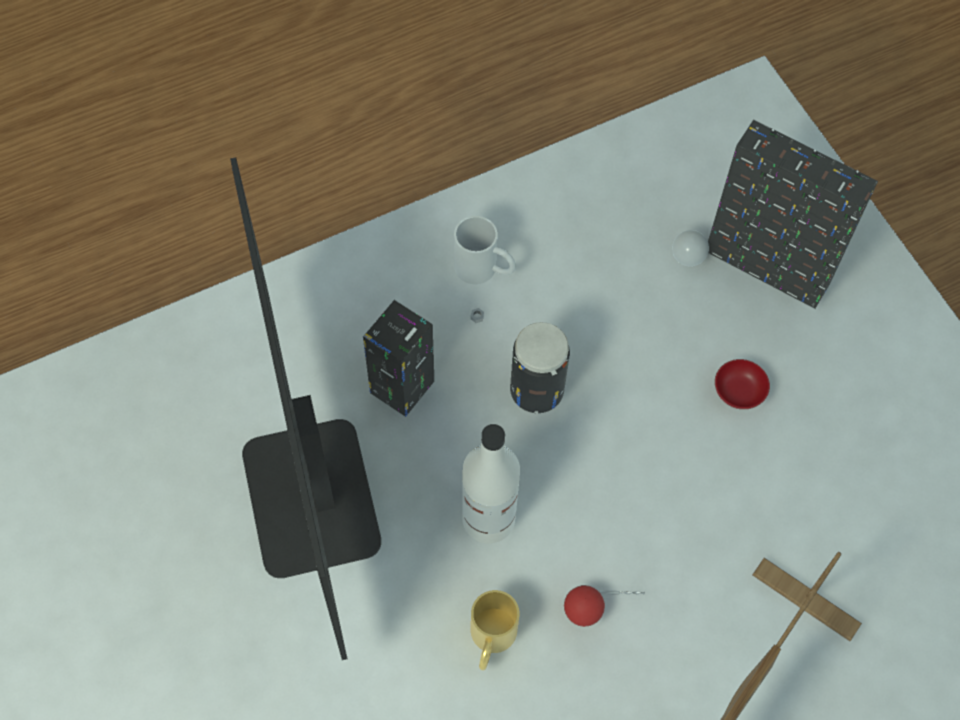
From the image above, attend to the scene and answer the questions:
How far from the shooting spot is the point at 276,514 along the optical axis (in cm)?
206.9

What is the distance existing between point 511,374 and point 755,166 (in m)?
0.457

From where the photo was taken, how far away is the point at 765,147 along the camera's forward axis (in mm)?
2023

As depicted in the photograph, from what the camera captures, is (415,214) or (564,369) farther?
(415,214)

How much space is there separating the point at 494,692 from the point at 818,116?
168.4 centimetres

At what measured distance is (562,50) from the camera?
320.9cm

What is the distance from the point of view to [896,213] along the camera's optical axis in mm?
3031

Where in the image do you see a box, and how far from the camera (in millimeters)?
[399,357], 1987 millimeters

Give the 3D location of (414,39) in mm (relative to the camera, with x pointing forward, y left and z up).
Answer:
(3217, 146, 712)

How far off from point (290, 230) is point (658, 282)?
100.4cm

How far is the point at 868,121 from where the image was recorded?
10.285 feet

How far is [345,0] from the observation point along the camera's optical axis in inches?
128.49

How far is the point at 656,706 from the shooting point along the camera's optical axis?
1.964 m

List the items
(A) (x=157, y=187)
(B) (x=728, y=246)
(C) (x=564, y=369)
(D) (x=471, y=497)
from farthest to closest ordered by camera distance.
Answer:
(A) (x=157, y=187)
(B) (x=728, y=246)
(C) (x=564, y=369)
(D) (x=471, y=497)

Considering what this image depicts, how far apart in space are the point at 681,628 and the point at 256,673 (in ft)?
1.932

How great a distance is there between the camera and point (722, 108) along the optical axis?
2409mm

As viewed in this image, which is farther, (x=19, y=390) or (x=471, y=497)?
(x=19, y=390)

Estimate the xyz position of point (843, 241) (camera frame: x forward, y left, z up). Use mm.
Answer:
(2064, -518, 169)

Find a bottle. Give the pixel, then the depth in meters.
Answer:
(490, 488), 1.889 meters
